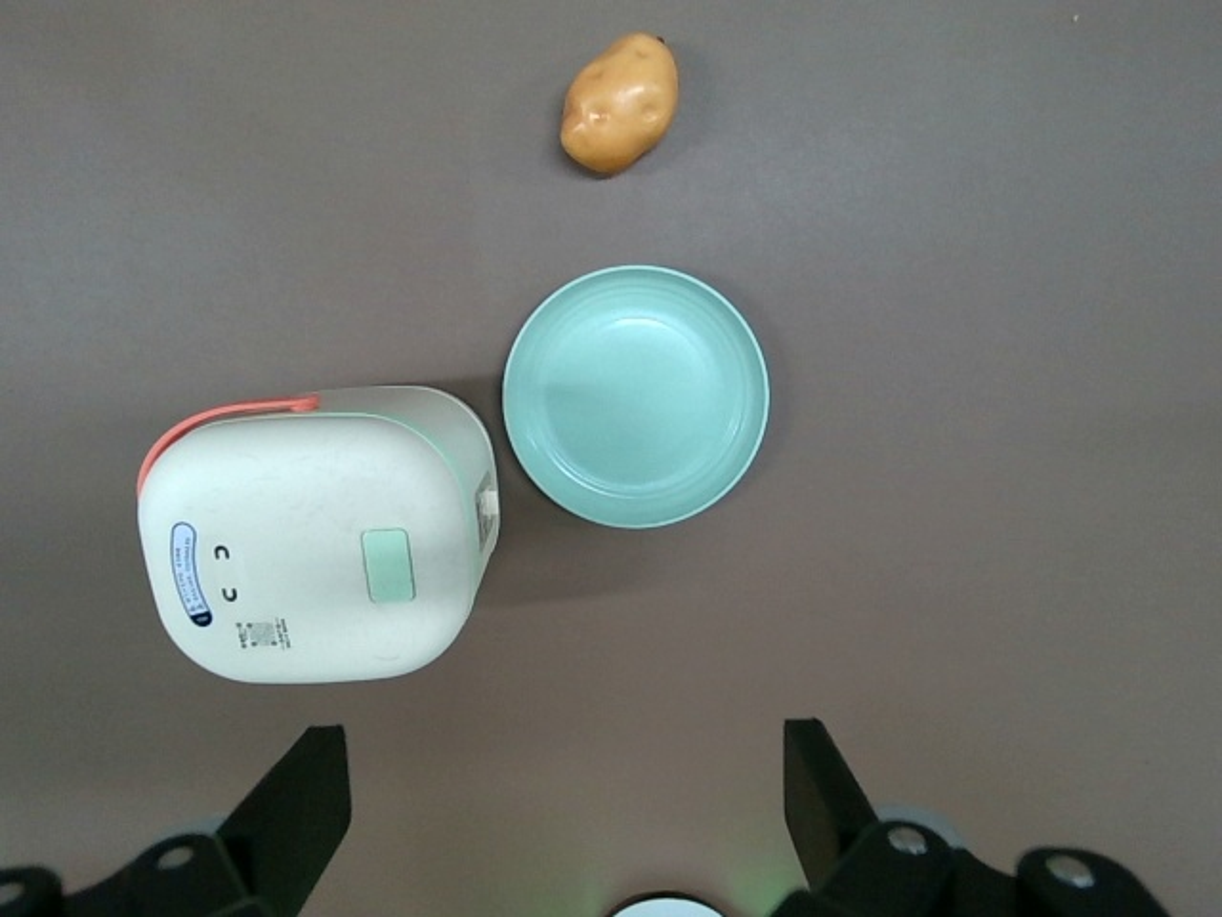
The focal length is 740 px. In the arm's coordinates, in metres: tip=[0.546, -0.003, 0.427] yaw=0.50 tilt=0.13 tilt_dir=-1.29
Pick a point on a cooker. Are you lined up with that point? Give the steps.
Cooker: at (316, 545)
Going straight down, the gripper lands at: (623, 388)
Error right in the image ≈ -0.169 m
Error up in the image ≈ -0.055 m
Image right, in the arm's axes = (cos(yaw), sin(yaw)) = (cos(0.50), sin(0.50)) = (0.878, 0.479)
Image up, in the arm's axes = (-sin(yaw), cos(yaw)) = (-0.479, 0.878)
Move = error right × image right + error up × image up = -0.169 × (0.878, 0.479) + (-0.055) × (-0.479, 0.878) = (-0.122, -0.129) m
New position = tip + move = (0.546, -0.003) + (-0.122, -0.129) = (0.424, -0.132) m
Distance to move = √((-0.122)² + (-0.129)²) = 0.178 m
Lined up (within 0.02 m)? 0.178 ≥ 0.02, so no
